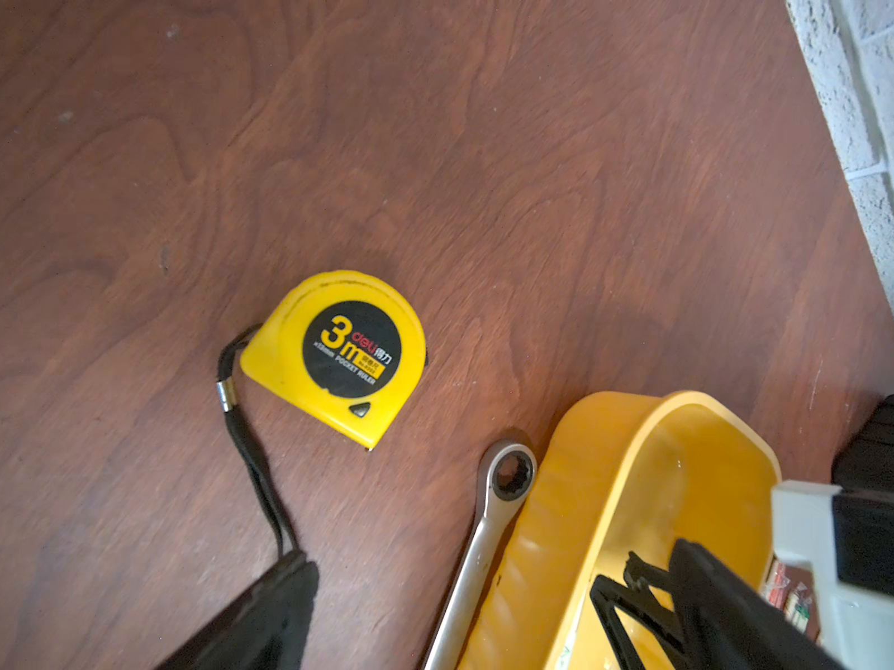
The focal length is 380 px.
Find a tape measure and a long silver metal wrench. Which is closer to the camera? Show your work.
Tape measure: pixel (336, 352), depth: about 13.7 cm
Long silver metal wrench: pixel (507, 464), depth: about 21.1 cm
Depths: 13.7 < 21.1
Answer: tape measure
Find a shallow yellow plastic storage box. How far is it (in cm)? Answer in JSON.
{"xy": [656, 470], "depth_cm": 27.0}
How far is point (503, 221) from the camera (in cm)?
19.7
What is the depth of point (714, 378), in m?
0.305
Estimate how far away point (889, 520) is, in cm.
14.0
